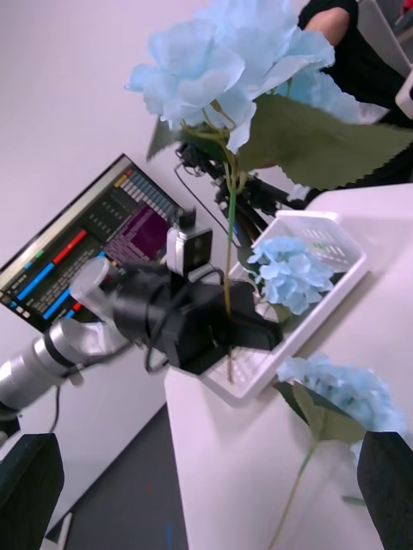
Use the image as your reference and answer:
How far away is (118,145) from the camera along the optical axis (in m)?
2.154

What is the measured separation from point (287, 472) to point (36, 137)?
88.06 inches

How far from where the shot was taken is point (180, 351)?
0.284 metres

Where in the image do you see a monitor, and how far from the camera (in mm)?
(85, 249), 1897 mm

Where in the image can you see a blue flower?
(228, 60)

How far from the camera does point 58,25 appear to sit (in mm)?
1919

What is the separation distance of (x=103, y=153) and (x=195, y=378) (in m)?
1.773

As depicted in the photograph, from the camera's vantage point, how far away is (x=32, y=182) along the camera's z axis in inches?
82.14

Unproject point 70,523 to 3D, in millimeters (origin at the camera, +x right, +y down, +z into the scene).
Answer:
(-982, 1859, 2504)

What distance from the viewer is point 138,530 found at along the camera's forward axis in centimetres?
183.0

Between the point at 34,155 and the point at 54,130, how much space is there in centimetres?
19.5

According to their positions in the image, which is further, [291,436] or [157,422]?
[157,422]

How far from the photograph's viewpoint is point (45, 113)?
201.7 cm

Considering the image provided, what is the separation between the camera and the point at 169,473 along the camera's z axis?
6.453 ft

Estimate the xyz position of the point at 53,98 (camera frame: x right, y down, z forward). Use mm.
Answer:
(-889, -1068, 2007)

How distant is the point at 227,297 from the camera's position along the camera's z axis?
12.46 inches

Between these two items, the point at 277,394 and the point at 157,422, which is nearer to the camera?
the point at 277,394

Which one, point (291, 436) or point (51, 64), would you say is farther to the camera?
point (51, 64)

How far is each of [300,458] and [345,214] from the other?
560 millimetres
